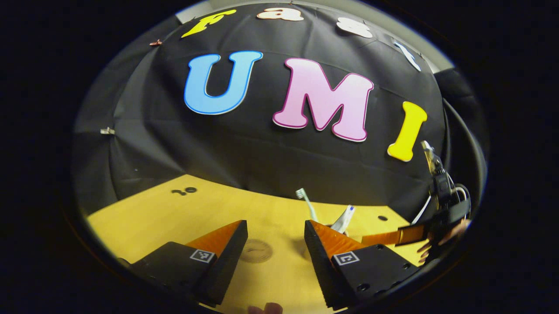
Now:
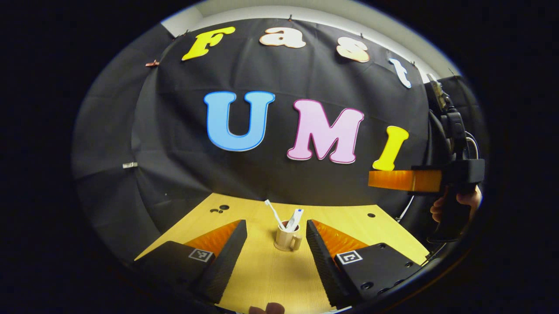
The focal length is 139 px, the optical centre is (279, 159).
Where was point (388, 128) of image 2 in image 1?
[404, 103]
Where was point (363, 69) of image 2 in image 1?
[366, 42]
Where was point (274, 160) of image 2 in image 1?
[258, 129]
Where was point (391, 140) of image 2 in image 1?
[409, 119]
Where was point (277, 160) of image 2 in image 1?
[262, 130]
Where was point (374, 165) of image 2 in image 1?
[390, 151]
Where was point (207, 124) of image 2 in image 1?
[185, 87]
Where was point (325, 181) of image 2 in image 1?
[325, 165]
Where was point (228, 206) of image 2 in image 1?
[195, 190]
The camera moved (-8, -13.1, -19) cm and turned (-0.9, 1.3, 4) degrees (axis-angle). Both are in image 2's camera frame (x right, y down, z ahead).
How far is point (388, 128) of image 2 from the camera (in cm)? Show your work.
Same point in image 1: (404, 103)
Lens distortion: too large to triangulate
Depth ≈ 59.0 cm
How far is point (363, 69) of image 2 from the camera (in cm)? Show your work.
Same point in image 1: (366, 42)
Lens distortion: too large to triangulate
Depth ≈ 50.7 cm
